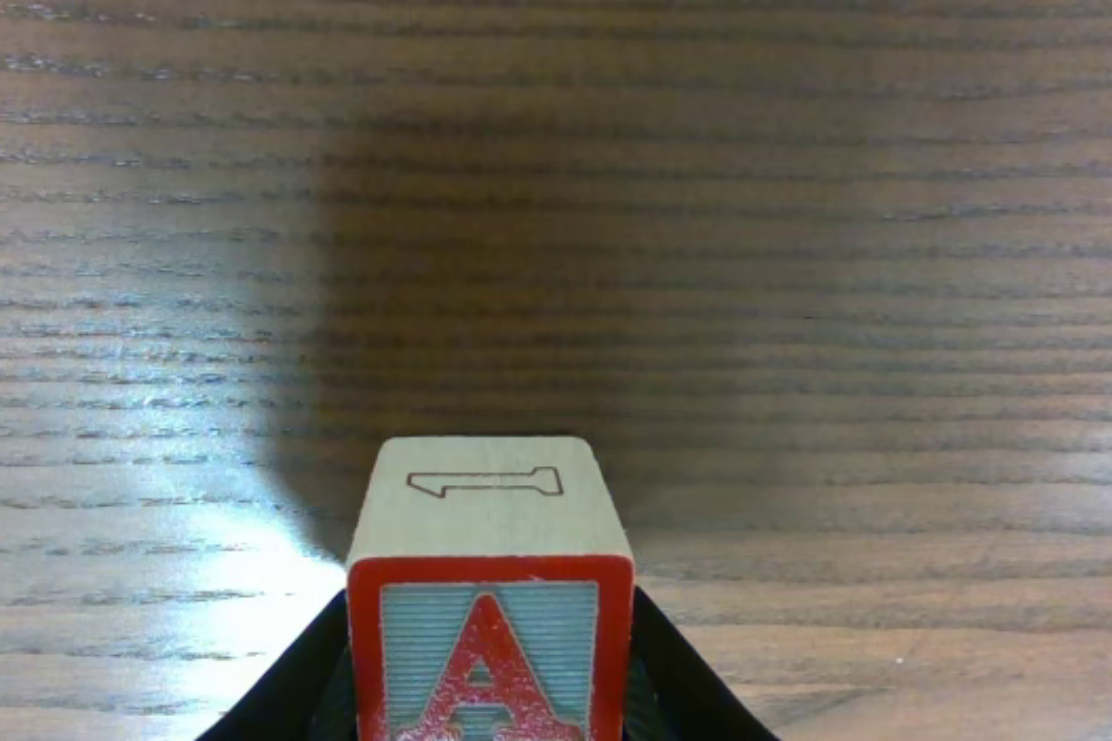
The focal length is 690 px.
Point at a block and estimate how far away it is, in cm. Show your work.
Position in the image: (490, 560)
Opposite edges: (349, 598), (631, 598)
Apparent size = 631 - 349 = 282 px
True size ≈ 3.0 cm
Depth = focal length * true size / apparent size = 690 * 3.0 / 282 = 7.3 cm
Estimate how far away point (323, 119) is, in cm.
8.2
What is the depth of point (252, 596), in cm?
10.3
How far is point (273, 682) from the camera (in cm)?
6.6
